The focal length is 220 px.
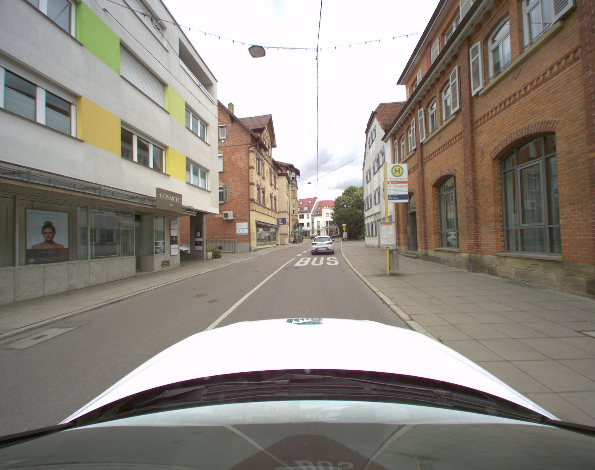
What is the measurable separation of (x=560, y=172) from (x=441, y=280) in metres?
3.54

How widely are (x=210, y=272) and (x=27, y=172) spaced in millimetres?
6314

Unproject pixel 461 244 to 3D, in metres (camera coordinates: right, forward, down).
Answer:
(6.01, 8.38, 0.41)

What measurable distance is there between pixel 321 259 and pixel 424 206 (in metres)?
6.25

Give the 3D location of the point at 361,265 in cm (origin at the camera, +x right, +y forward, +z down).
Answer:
(278, 1036, 144)

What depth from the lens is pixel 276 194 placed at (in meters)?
31.4

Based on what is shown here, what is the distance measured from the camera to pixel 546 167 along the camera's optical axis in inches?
223

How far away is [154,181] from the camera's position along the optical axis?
32.1ft

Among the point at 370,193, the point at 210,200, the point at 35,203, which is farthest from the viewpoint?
the point at 370,193

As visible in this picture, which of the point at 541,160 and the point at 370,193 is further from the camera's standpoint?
the point at 370,193

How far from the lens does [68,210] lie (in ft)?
23.6

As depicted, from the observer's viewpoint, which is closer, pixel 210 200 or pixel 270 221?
pixel 210 200

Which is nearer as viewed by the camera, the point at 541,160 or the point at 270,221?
the point at 541,160

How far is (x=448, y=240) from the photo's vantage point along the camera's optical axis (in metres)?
9.79

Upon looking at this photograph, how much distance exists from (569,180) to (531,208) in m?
1.65

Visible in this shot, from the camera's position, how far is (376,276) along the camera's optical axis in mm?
7498

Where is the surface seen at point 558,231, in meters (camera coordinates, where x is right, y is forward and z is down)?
(5.82, 5.06, -0.04)

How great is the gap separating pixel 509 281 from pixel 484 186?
2991mm

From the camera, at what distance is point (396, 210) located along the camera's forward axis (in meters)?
14.6

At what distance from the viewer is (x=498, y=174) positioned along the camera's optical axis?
6.82 meters

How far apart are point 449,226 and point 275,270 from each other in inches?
318

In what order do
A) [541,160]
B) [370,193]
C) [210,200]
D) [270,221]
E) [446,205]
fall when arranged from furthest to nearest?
[270,221] → [370,193] → [210,200] → [446,205] → [541,160]

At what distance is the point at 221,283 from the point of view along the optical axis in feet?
24.6
